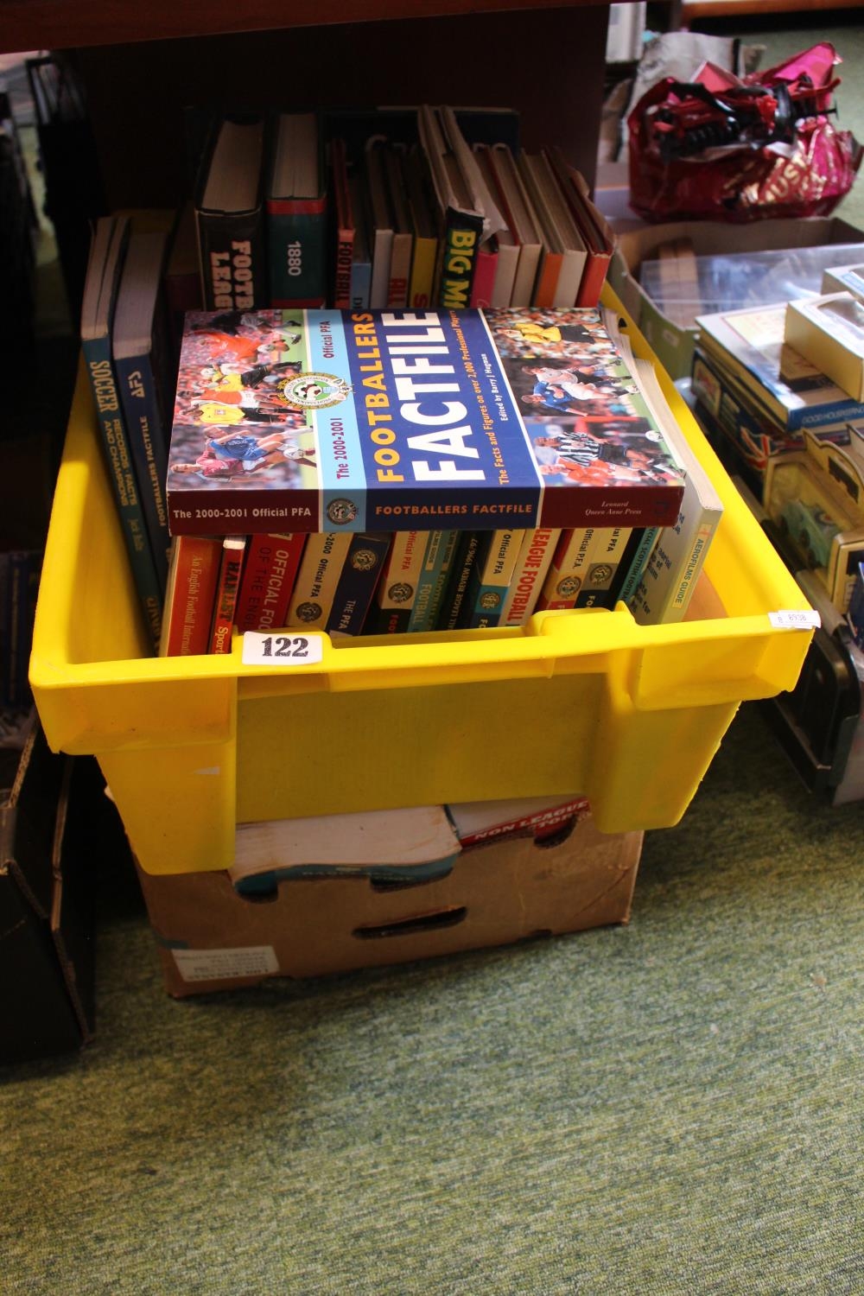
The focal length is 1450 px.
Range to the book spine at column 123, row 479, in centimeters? Approx. 76.9 centimeters.
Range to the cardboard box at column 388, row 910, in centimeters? Approx. 84.1 centimeters.
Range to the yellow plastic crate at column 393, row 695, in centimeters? Approx. 70.3 centimeters.
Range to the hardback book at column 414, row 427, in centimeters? Approx. 69.6 centimeters.
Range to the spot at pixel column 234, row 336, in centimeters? Approx. 74.3 centimeters.
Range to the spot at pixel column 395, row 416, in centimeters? Approx. 70.2 centimeters.
